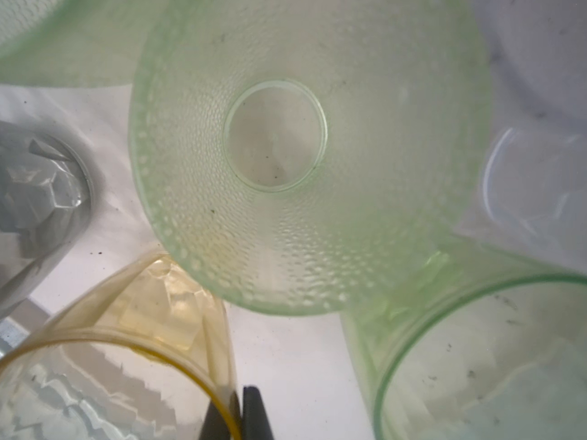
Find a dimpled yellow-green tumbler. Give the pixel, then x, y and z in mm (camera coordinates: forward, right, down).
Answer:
(312, 148), at (144, 7, -30)

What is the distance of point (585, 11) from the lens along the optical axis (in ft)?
0.47

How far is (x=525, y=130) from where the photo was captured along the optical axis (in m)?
0.15

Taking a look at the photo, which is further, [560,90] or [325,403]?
[325,403]

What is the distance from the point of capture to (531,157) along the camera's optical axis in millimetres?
158

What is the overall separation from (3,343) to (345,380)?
0.20 meters

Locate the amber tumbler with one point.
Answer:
(85,412)

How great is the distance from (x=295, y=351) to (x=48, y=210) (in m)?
0.14

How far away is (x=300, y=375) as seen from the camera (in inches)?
6.92

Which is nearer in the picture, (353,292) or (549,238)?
(353,292)

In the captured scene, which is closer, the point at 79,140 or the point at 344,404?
the point at 79,140

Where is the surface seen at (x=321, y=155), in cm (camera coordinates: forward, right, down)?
(14.5, 1.1, -2.7)

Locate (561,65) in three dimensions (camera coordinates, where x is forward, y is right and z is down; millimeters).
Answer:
(149, 105, -58)

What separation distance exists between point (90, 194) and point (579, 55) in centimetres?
21.5

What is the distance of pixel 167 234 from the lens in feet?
0.22

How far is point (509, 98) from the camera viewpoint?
0.491 feet

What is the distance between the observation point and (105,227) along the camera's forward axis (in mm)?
139

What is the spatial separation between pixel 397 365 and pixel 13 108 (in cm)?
17.6

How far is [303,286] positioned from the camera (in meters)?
0.08
